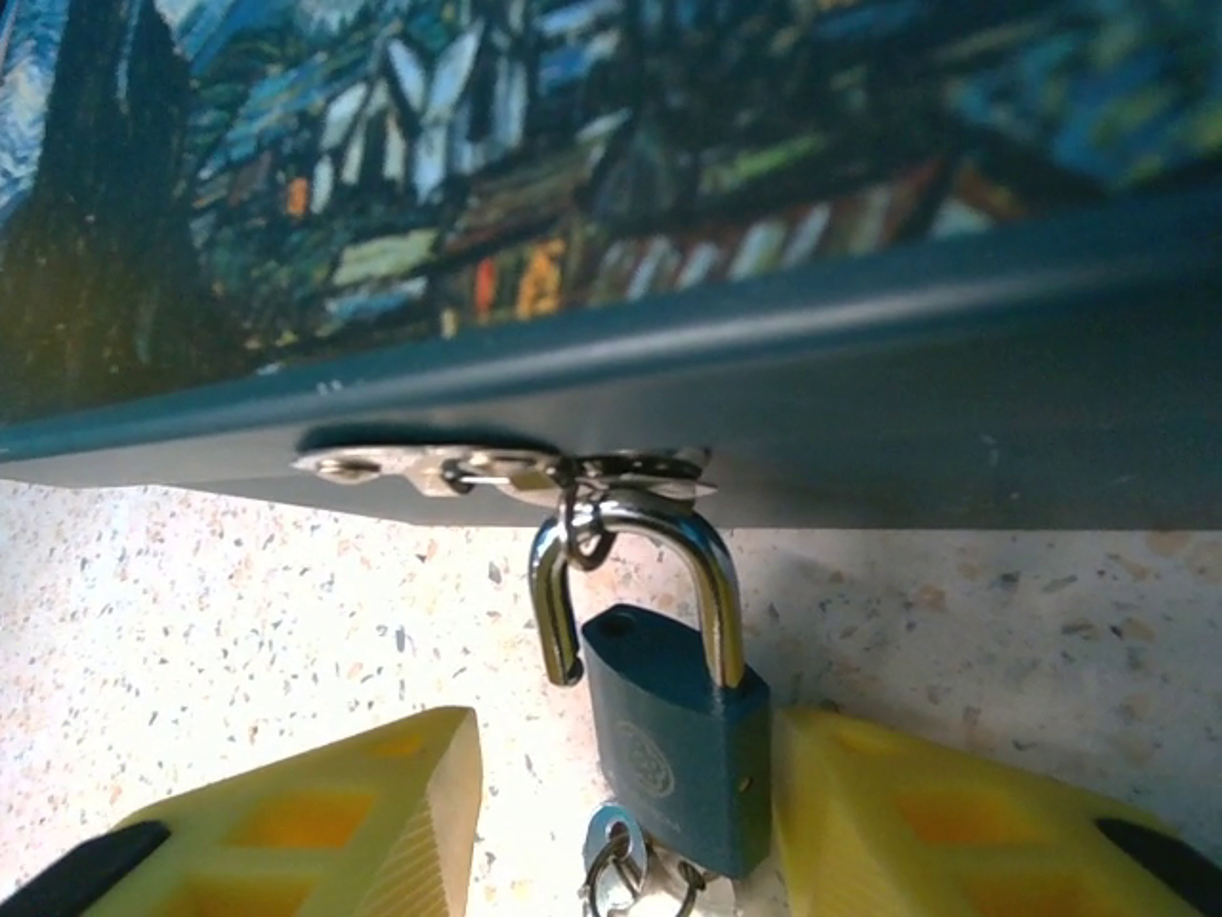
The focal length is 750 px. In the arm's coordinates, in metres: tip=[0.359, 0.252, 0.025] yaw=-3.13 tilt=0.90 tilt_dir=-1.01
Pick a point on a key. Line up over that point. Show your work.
Key: at (615, 845)
Spot straight below the gripper: (624, 744)
Offset right in the picture ≈ -0.011 m
Offset up in the picture ≈ -0.016 m
Picture right, in the arm's axes = (cos(yaw), sin(yaw)) = (cos(-3.13), sin(-3.13)) = (-1.000, -0.012)
Picture up, in the arm's axes = (-sin(yaw), cos(yaw)) = (0.012, -1.000)
Move = offset right · picture right + offset up · picture up = -0.011 · (-1.000, -0.012) + (-0.016) · (0.012, -1.000) = (0.011, 0.016) m
Target = tip + move = (0.359, 0.252) + (0.011, 0.016) = (0.370, 0.268) m
Length of the move = √(0.011² + 0.016²) = 0.019 m
Lined up before moving (within 0.02 m)? 0.019 < 0.02, so yes
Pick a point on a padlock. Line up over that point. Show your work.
Padlock: at (678, 734)
Spot straight below the gripper: (624, 744)
Offset right in the picture ≈ 0.013 m
Offset up in the picture ≈ 0.002 m
Picture right, in the arm's axes = (cos(yaw), sin(yaw)) = (cos(-3.13), sin(-3.13)) = (-1.000, -0.012)
Picture up, in the arm's axes = (-sin(yaw), cos(yaw)) = (0.012, -1.000)
Move = offset right · picture right + offset up · picture up = 0.013 · (-1.000, -0.012) + 0.002 · (0.012, -1.000) = (-0.013, -0.002) m
Target = tip + move = (0.359, 0.252) + (-0.013, -0.002) = (0.346, 0.250) m
Length of the move = √((-0.013)² + (-0.002)²) = 0.013 m
Lined up before moving (within 0.02 m)? 0.013 < 0.02, so yes
